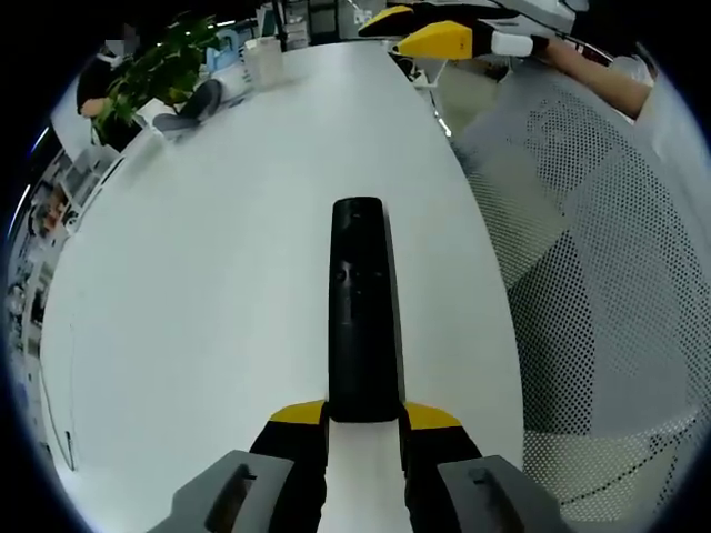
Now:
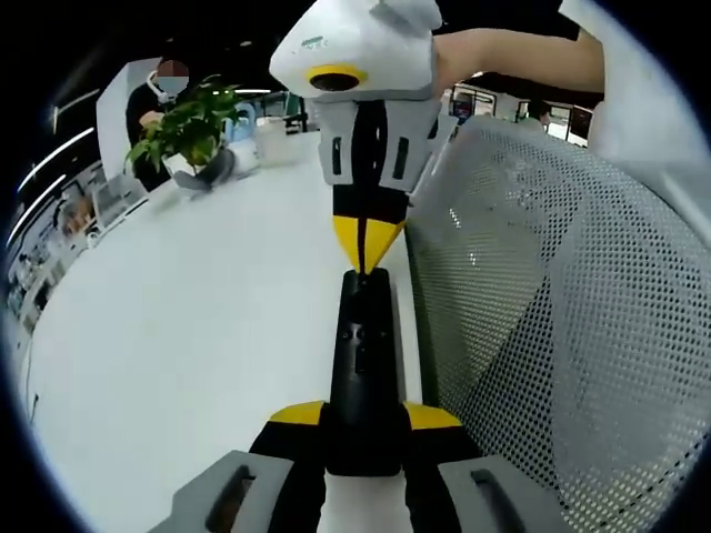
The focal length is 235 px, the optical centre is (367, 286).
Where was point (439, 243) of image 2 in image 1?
[498, 177]
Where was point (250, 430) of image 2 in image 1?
hidden
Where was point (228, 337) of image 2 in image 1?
[299, 297]
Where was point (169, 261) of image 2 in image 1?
[175, 217]
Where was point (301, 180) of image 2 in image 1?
[310, 98]
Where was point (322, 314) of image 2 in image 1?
[406, 255]
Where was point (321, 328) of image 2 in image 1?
[410, 271]
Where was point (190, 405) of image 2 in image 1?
[279, 394]
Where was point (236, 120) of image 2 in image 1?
[217, 48]
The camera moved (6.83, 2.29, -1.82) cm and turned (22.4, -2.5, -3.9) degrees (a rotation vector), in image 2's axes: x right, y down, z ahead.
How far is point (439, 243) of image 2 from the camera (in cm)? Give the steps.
Same point in image 1: (498, 177)
Lens distortion: too large to triangulate
Depth by eye ≈ 22.0 cm
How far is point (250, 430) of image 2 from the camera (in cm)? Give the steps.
Same point in image 1: hidden, so can't triangulate
Depth by eye ≈ 10.9 cm
